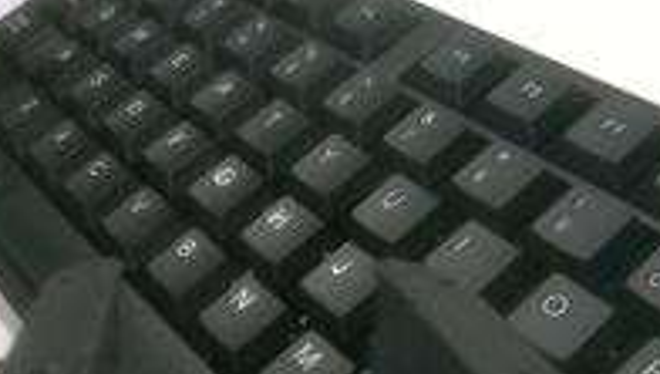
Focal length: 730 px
The depth at the spot at pixel (x=318, y=15) is 20.1 cm.
Of the spot at pixel (x=234, y=325) and the spot at pixel (x=607, y=62), the one nearer the lens is the spot at pixel (x=234, y=325).
Looking through the camera, the spot at pixel (x=227, y=126) is about 18.1 cm away.
The spot at pixel (x=658, y=237) sits 14.7 cm from the camera.
In the real scene, the spot at pixel (x=658, y=237) and the spot at pixel (x=607, y=62) are separated by 7.4 cm, point to point.
